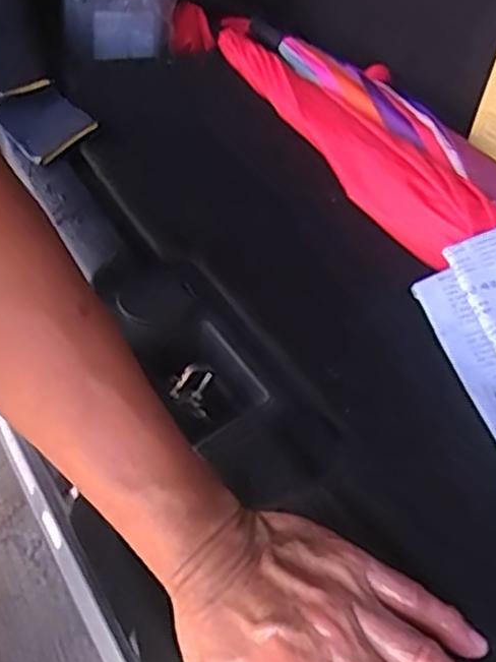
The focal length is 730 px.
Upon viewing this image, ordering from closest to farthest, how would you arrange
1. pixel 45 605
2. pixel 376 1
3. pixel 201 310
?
pixel 201 310, pixel 376 1, pixel 45 605

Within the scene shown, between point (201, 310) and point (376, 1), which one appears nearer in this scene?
point (201, 310)

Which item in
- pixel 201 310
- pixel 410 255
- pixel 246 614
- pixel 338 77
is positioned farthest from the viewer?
pixel 338 77

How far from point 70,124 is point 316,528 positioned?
50.6 cm

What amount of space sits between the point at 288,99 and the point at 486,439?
0.479 m

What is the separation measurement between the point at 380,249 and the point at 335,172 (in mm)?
108

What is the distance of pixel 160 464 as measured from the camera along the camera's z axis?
37.0cm

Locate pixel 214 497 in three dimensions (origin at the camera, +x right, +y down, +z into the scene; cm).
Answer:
(-1.8, 8.8, 38.3)

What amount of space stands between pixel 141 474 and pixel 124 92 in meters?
0.621

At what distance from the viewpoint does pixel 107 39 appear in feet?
2.938

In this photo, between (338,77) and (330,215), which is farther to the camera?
(338,77)

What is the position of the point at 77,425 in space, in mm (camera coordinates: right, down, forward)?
(-84, 46, 355)

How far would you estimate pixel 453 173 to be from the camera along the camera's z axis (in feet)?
2.177

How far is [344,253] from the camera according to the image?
0.650 metres

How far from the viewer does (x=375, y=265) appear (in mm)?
628

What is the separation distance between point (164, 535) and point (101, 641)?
8.57 inches

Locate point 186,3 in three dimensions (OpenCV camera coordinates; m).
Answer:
(-0.081, -0.432, 0.956)

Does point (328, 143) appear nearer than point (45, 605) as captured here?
Yes

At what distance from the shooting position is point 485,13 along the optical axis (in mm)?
799

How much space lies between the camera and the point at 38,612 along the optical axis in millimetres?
1122

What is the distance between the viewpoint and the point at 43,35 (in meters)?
0.800

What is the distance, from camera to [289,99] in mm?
803

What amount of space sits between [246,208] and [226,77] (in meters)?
0.268
